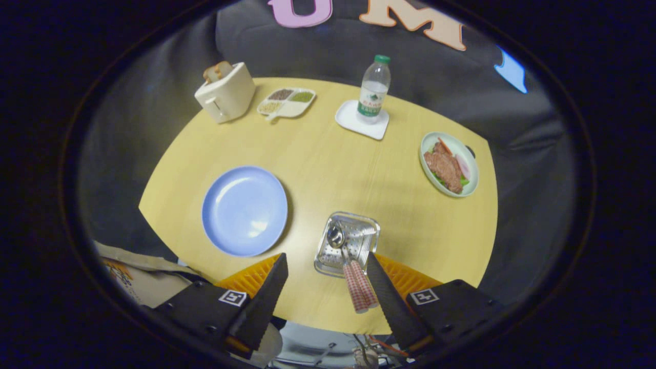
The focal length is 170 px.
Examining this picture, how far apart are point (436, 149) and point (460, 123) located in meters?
0.34

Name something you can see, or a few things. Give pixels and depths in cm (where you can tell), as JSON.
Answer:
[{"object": "wire cutlery holder", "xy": [349, 243]}, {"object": "water bottle", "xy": [374, 89]}, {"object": "round yellow table", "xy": [328, 164], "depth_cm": 37.3}, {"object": "white square coaster", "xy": [362, 119], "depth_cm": 40.4}, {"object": "blue plate", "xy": [245, 209], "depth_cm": 32.8}, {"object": "paper bag", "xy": [138, 273]}]

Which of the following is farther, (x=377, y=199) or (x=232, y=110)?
(x=232, y=110)

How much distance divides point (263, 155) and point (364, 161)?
24.3cm

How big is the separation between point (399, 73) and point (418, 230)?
0.60 m

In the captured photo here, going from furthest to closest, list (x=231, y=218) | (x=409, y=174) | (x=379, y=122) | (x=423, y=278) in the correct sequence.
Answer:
(x=379, y=122) → (x=409, y=174) → (x=231, y=218) → (x=423, y=278)

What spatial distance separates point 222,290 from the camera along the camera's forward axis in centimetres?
6.3

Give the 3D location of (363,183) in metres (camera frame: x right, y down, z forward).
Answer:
(0.068, -0.020, 0.357)

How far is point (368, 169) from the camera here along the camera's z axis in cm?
36.9

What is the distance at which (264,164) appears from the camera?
37.4 centimetres

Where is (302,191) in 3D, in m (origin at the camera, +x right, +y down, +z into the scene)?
(-0.062, 0.002, 0.350)

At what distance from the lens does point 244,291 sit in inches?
2.90

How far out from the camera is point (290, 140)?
1.303 feet

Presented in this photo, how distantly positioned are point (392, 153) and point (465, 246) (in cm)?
33.5

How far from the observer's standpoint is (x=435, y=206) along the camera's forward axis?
0.34 meters

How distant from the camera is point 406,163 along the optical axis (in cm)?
37.5

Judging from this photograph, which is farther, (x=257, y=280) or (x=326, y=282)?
(x=326, y=282)

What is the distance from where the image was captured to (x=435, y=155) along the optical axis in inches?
13.82
